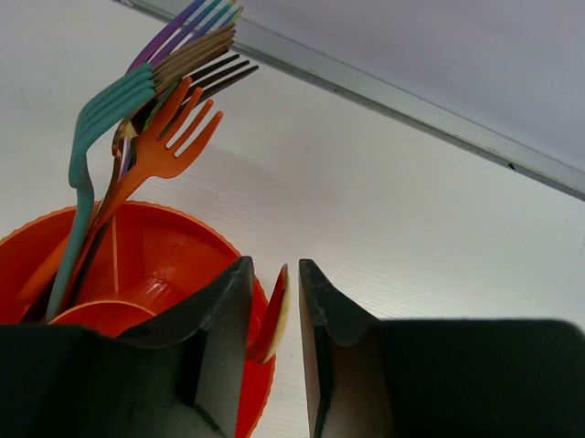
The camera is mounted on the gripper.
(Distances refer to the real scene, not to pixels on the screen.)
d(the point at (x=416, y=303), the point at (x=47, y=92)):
0.325 m
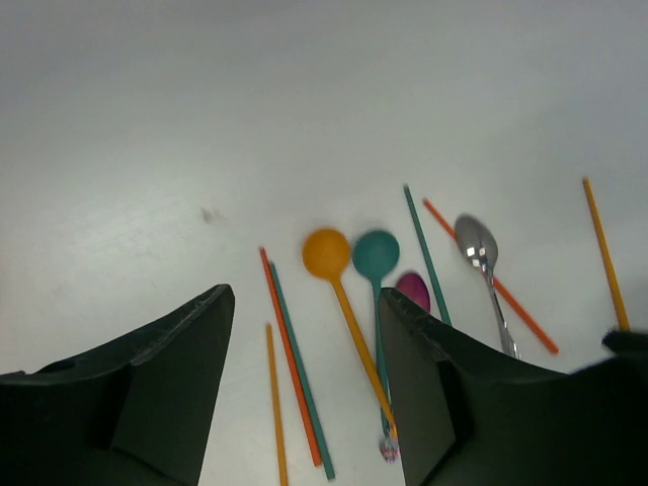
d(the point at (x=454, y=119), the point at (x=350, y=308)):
0.199 m
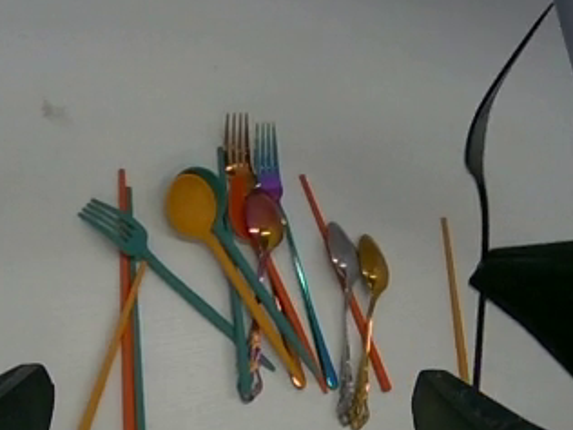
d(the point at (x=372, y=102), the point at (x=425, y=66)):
0.090 m
